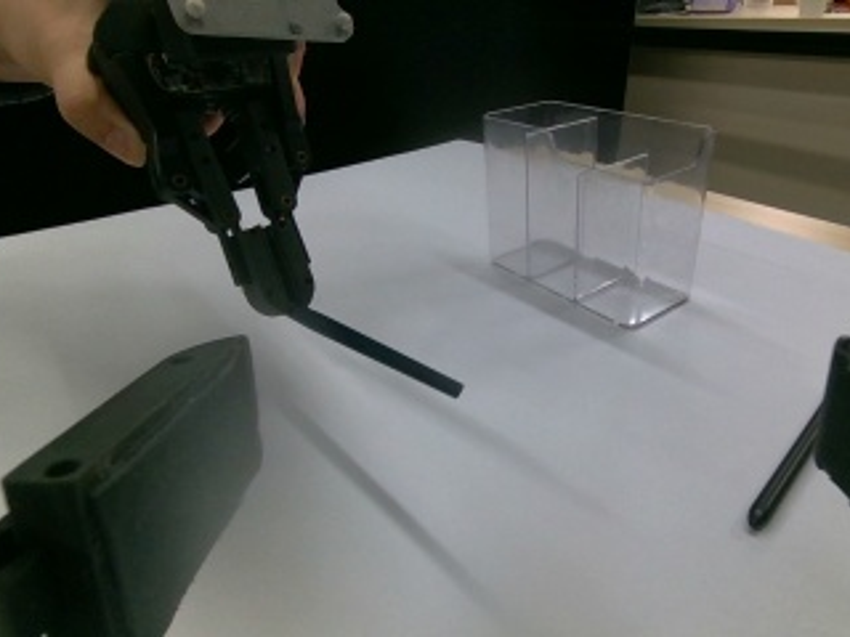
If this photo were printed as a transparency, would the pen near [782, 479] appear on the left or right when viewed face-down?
Left
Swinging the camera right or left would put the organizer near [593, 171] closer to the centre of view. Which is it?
Right
